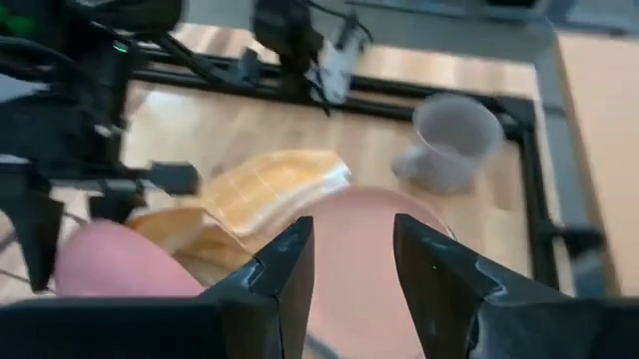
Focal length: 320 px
Can you estimate how far point column 153, row 234 is from the pink bowl @ column 348, row 239?
A) 0.396 metres B) 0.236 metres C) 0.140 metres
B) 0.236 metres

From the viewpoint of this shot, is the pink bowl @ column 348, row 239 under 0.3 metres away?
A) Yes B) No
B) No

i need the depth for point column 177, row 257
A) 0.400 metres B) 0.222 metres C) 0.721 metres
A) 0.400 metres

From the camera, how far is point column 153, row 234?
A) 0.853 metres B) 0.382 metres C) 0.570 metres D) 0.255 metres
B) 0.382 metres

